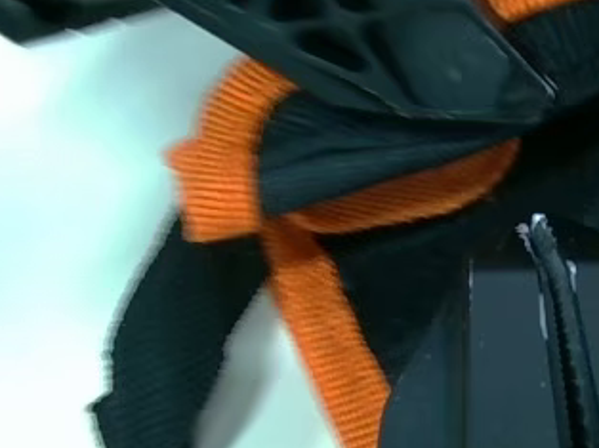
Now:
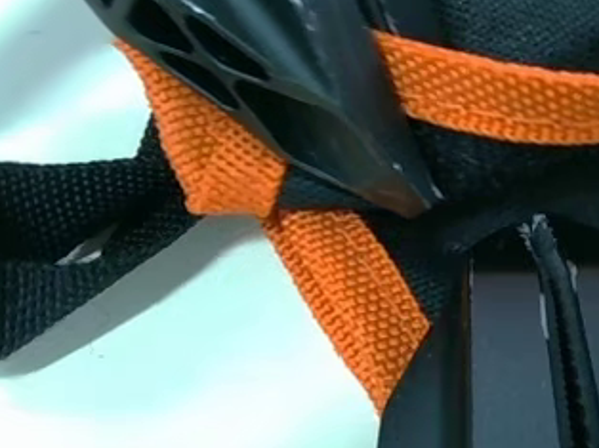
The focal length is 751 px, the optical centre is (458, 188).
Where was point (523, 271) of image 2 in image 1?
on the gripper
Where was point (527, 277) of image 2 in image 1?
on the gripper
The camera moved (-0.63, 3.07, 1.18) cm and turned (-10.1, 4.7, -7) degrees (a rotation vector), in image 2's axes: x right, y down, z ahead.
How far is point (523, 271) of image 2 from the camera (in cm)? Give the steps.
Same point in image 1: it moves with the camera, so can't triangulate
Estimated depth ≈ 8.0 cm
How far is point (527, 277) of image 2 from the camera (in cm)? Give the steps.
Same point in image 1: it moves with the camera, so can't triangulate
Estimated depth ≈ 7.9 cm
